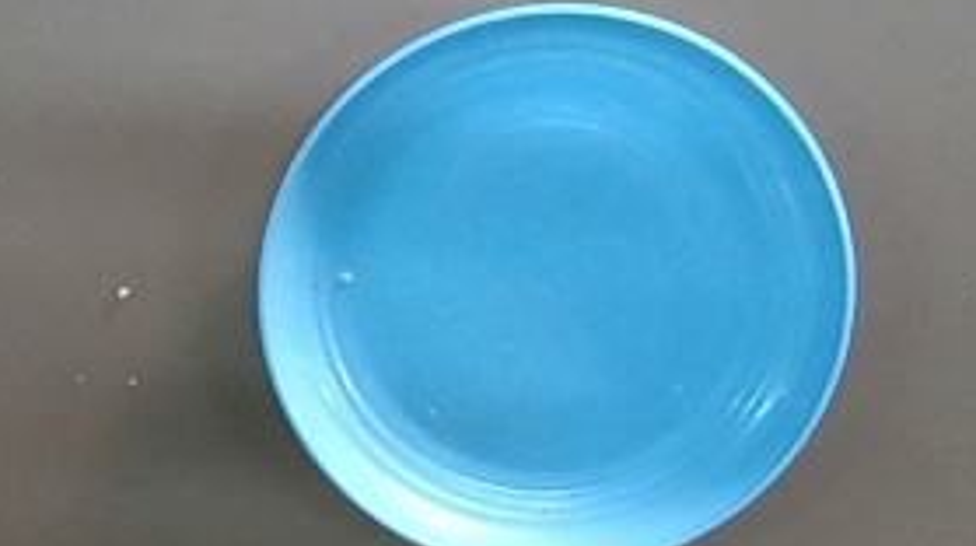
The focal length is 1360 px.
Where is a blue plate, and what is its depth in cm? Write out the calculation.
Pixel: (554, 281)
Edge pixels: (349, 497), (765, 81)
Size in pixels = sqrt((765 - 349)^2 + (497 - 81)^2) = 588 px
True size ≈ 19.8 cm
Distance from the camera = focal length * true size / size in pixels = 1360 * 19.8 / 588 = 45.8 cm
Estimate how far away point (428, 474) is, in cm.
48.9
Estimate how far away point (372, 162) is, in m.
0.461
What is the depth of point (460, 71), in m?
0.447
